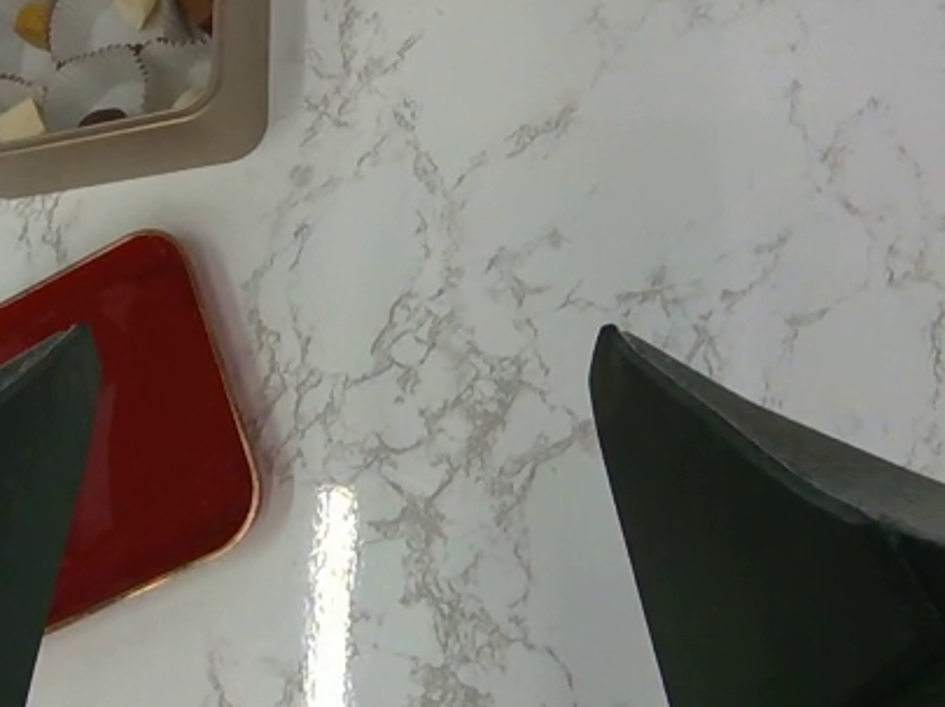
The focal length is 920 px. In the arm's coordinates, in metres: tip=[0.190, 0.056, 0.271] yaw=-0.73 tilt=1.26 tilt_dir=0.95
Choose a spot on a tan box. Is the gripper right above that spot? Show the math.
Tan box: pixel (222, 129)
Where the gripper would land: (560, 490)
Offset right in the image ≈ -0.147 m
Offset up in the image ≈ 0.180 m
Image right, in the arm's axes = (cos(yaw), sin(yaw)) = (cos(-0.73), sin(-0.73)) = (0.745, -0.667)
Image up, in the arm's axes = (-sin(yaw), cos(yaw)) = (0.667, 0.745)
Move = offset right × image right + offset up × image up = -0.147 × (0.745, -0.667) + 0.180 × (0.667, 0.745) = (0.011, 0.232) m
Goal = tip + move = (0.190, 0.056) + (0.011, 0.232) = (0.201, 0.288) m
Distance to move = √(0.011² + 0.232²) = 0.232 m
Lined up (within 0.02 m)? 0.232 ≥ 0.02, so no
